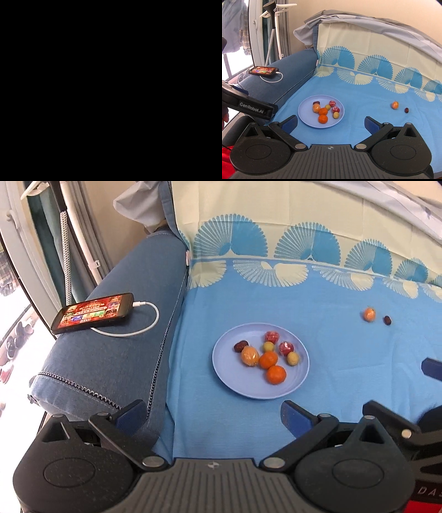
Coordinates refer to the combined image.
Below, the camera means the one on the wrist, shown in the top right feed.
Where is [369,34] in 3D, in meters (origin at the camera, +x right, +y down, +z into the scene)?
(0.272, -0.413, 0.616)

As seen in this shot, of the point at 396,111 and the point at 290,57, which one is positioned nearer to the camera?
the point at 396,111

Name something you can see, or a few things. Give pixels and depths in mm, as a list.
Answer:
- stray orange fruit [395,104]: 457 mm
- blue sofa cover [359,96]: 557 mm

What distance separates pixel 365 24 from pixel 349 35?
0.147m

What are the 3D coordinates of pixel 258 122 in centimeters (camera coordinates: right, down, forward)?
(-29.2, 12.3, 32.5)

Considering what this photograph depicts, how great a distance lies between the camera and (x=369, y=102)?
1.687 ft

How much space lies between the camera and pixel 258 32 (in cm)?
77.0

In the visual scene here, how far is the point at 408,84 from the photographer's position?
645 mm

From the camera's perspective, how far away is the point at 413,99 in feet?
1.712

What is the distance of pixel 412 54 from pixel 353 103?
23.95 inches

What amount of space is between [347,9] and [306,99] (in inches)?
32.41

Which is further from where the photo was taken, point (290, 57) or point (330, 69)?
point (330, 69)

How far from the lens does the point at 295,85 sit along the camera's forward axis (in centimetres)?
56.6

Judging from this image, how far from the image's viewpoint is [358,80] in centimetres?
69.4

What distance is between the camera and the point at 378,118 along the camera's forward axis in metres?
0.422

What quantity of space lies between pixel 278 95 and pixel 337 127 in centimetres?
30.4

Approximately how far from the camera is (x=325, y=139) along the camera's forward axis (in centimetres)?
33.6

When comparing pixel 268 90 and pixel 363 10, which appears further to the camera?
pixel 363 10
